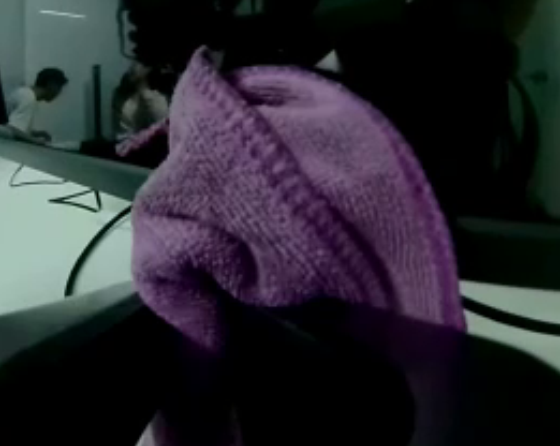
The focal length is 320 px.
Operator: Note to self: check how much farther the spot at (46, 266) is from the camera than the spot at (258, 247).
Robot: 6.6 inches
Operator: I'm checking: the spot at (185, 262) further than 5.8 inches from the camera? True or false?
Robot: false
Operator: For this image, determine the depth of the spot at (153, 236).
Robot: 3.6 inches
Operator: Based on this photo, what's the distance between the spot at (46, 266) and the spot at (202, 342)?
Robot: 9.8 inches
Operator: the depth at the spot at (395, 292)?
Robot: 3.5 inches
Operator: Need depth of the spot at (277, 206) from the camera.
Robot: 3.3 inches
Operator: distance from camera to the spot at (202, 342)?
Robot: 3.7 inches
